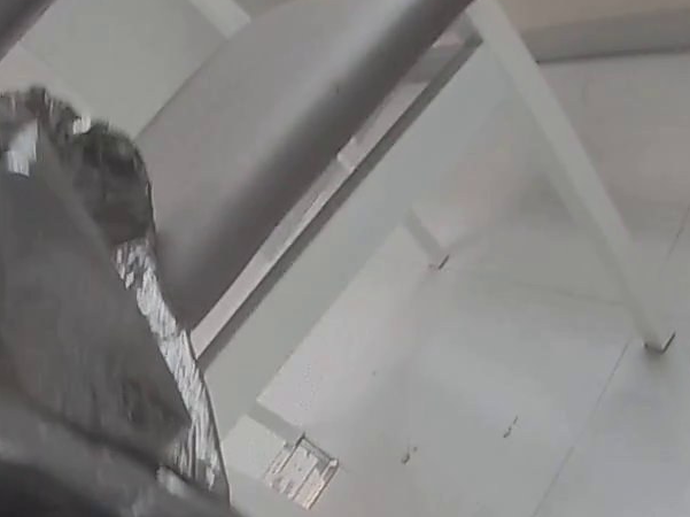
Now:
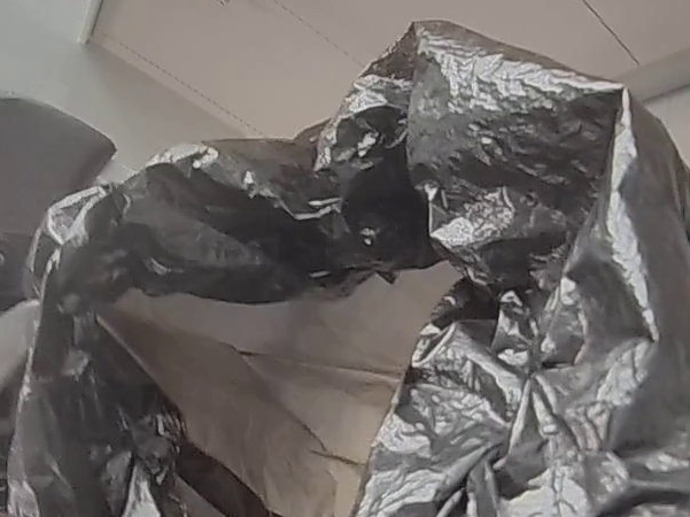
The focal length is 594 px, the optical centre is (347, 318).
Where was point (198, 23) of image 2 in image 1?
out of view
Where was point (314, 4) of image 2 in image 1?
out of view
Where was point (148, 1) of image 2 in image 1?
out of view
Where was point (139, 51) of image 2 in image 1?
out of view
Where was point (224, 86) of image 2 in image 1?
out of view
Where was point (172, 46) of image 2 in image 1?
out of view
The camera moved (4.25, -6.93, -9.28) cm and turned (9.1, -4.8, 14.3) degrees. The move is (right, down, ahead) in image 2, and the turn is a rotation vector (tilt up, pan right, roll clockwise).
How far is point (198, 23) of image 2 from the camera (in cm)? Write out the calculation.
Match in image 1: out of view, so can't triangulate
Depth ≈ 97.2 cm
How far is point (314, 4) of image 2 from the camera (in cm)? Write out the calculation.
Match in image 1: out of view, so can't triangulate
Depth ≈ 84.7 cm
